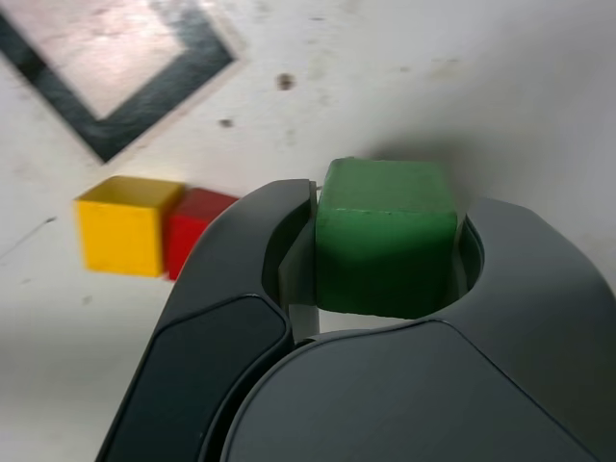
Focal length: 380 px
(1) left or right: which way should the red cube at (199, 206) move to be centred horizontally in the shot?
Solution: right
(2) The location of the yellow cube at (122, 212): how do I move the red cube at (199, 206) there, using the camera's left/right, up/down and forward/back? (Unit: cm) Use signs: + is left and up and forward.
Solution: 3.4, -0.4, -1.5
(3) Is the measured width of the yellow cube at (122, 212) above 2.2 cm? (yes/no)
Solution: Yes
